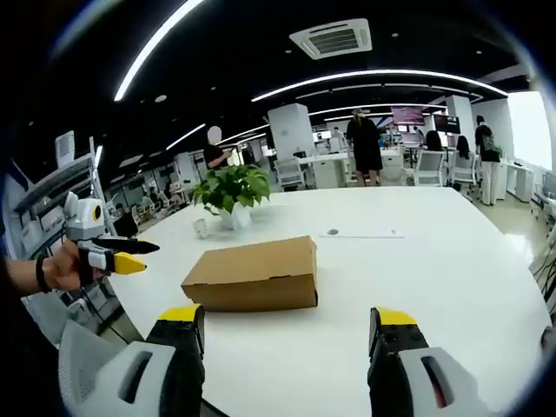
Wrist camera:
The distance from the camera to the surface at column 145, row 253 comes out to 261 mm.
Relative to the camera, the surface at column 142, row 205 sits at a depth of 4394 mm.
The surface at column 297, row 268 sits 340 mm from the camera.
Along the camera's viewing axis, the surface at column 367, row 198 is 871 mm out.
